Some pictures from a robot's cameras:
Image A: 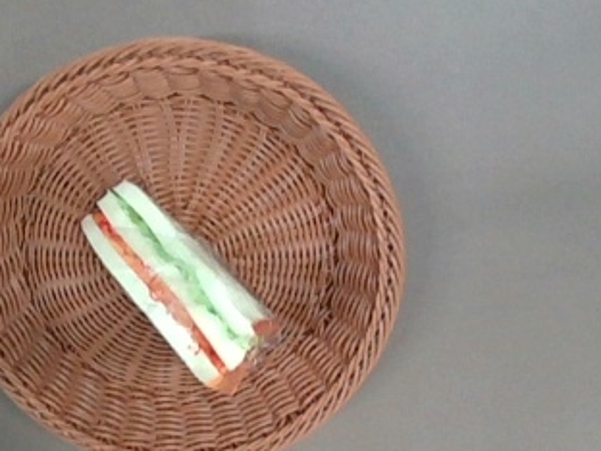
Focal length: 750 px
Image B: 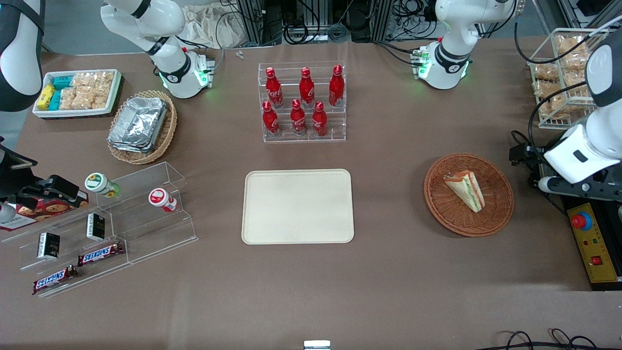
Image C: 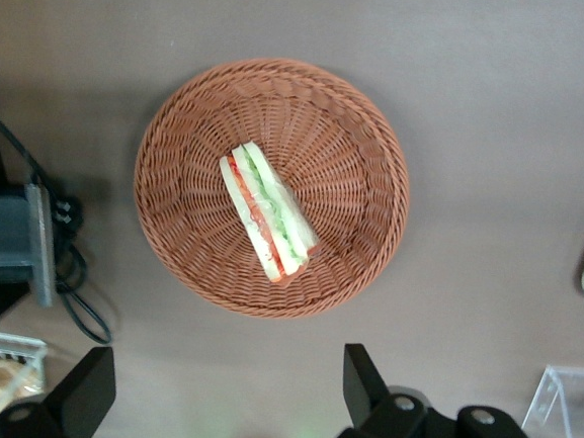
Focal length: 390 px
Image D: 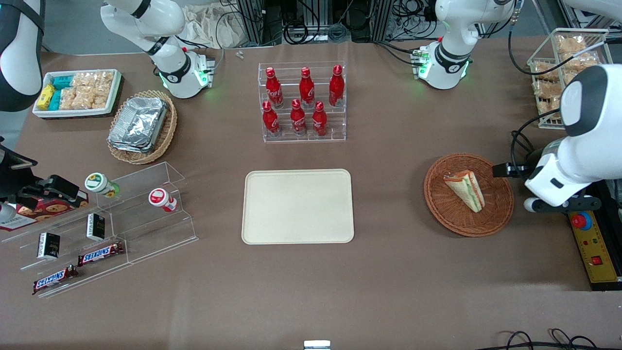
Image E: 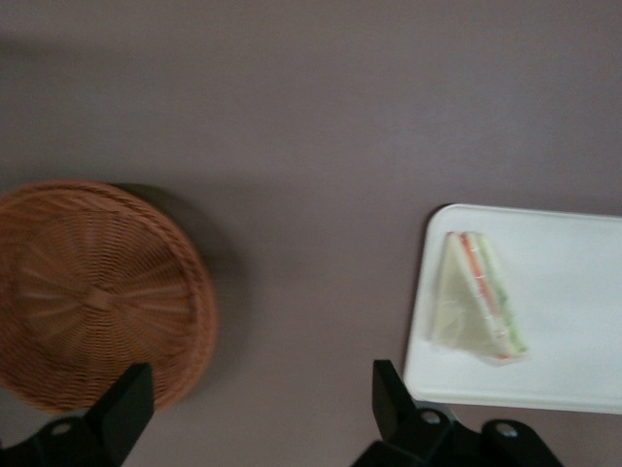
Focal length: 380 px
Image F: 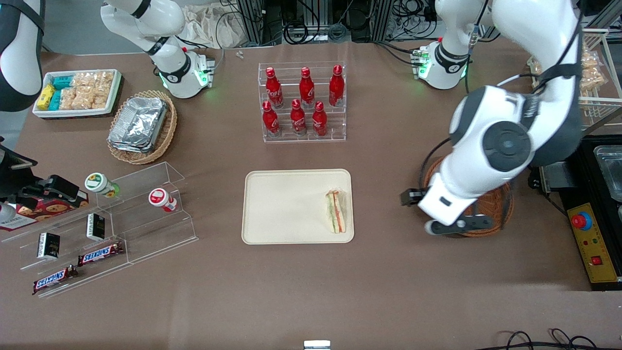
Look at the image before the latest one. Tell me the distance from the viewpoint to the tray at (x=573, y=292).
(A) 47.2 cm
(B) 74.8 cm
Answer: (A)
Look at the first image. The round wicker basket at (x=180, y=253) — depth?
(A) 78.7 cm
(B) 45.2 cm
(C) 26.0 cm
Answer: (B)
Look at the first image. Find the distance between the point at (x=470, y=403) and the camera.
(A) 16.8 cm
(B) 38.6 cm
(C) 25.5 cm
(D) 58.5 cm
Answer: (D)
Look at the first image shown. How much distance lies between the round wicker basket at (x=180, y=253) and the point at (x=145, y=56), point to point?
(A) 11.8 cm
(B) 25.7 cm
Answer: (A)
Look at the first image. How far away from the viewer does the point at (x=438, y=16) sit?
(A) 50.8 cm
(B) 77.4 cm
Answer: (A)
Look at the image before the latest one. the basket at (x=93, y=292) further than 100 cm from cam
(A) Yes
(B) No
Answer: (B)
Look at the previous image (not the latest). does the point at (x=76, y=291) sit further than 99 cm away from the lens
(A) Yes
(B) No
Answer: (B)
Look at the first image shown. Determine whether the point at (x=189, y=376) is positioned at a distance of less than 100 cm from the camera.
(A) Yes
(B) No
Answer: (A)
